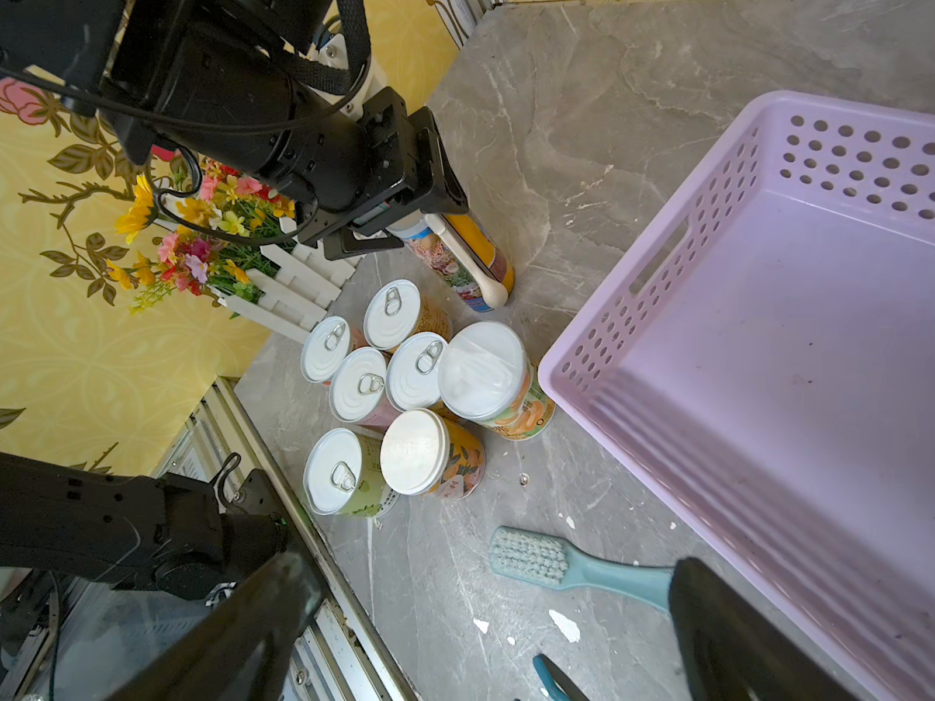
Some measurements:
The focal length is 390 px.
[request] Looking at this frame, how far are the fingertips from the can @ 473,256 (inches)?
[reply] roughly 11.7 inches
